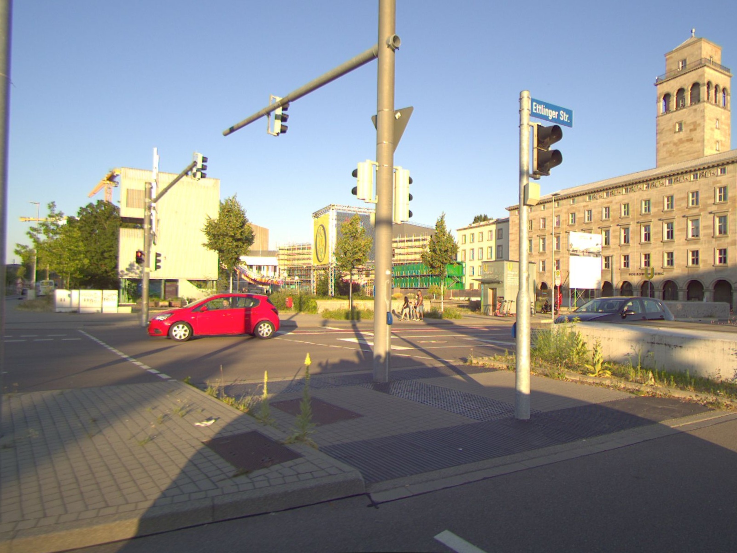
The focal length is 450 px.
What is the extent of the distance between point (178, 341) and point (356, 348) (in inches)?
226

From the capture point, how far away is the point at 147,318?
2448 cm

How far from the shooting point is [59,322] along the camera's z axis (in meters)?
21.2

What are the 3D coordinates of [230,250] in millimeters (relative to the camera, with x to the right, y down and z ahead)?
(-7424, -1369, 24990)

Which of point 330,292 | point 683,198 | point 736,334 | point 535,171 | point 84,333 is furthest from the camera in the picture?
point 683,198

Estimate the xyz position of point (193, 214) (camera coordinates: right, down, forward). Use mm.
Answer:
(-19011, -6447, 50770)

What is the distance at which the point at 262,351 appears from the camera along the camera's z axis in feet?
37.5

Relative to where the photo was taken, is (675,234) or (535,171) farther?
(675,234)

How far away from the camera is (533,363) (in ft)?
27.6

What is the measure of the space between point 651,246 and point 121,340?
75061 millimetres

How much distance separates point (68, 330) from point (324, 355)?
12398 mm

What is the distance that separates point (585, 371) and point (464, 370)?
6.92 feet

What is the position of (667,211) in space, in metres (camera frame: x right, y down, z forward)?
(45.39, -9.53, 66.47)

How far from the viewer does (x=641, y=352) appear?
24.6 feet

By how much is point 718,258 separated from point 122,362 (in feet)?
242

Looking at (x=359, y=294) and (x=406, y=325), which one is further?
(x=359, y=294)

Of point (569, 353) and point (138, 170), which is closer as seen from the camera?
point (569, 353)

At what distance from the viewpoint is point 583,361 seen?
27.3 feet

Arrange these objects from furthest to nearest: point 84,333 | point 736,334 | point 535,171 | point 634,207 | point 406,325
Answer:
point 634,207, point 406,325, point 84,333, point 736,334, point 535,171

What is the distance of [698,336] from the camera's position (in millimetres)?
6907

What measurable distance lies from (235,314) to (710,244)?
69.8m

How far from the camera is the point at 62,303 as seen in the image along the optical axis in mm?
29158

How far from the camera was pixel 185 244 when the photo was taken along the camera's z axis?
165 feet
